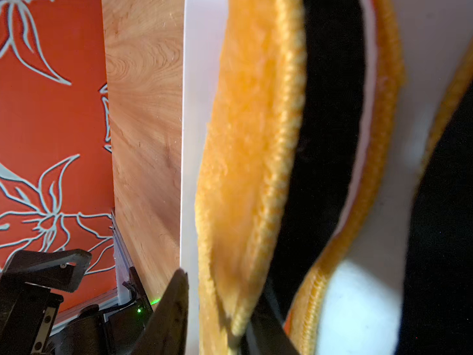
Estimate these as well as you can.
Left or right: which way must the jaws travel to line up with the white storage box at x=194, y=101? With the gripper as reference, the white storage box at x=194, y=101 sits to the left.
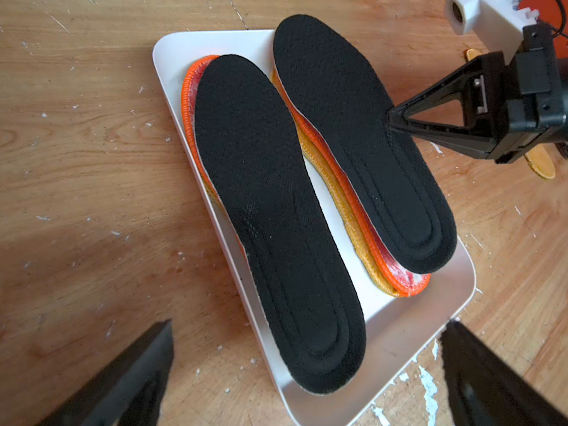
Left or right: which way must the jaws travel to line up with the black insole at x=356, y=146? With the gripper as reference, the black insole at x=356, y=146 sits to the right.
